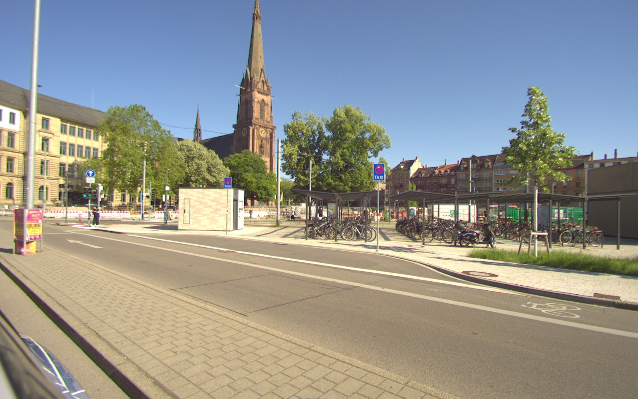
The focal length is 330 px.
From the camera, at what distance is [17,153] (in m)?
61.8

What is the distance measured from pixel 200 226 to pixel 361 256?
14434 mm

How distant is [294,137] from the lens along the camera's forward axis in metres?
63.6

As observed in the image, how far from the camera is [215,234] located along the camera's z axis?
784 inches

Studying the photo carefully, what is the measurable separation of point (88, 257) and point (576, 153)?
16.3m

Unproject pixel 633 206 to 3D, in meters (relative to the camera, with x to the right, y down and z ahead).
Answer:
(19.47, 0.48, 20.19)

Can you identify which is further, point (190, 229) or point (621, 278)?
point (190, 229)

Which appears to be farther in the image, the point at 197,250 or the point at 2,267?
the point at 197,250

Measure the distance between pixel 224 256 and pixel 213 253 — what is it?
0.96m

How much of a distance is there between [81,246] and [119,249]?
2034 millimetres

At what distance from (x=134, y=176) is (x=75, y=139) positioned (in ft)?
77.7

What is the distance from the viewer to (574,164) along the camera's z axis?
424 inches

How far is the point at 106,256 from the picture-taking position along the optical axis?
1017cm

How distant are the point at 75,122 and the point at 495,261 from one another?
8395 centimetres

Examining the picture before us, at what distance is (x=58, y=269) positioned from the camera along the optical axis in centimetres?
716

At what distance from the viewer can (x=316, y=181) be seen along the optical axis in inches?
2336

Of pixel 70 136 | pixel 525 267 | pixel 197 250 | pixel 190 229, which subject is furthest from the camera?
pixel 70 136

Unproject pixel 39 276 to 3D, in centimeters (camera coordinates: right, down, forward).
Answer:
(-530, 147, 640)

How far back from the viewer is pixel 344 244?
51.5ft

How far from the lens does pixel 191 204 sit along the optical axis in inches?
880

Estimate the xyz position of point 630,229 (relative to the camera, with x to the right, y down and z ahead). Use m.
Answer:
(19.39, 1.86, 20.34)

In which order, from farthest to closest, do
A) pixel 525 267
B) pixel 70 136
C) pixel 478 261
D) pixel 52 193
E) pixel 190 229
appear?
pixel 70 136 > pixel 52 193 > pixel 190 229 > pixel 478 261 > pixel 525 267

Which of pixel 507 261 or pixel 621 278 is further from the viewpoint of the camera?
pixel 507 261
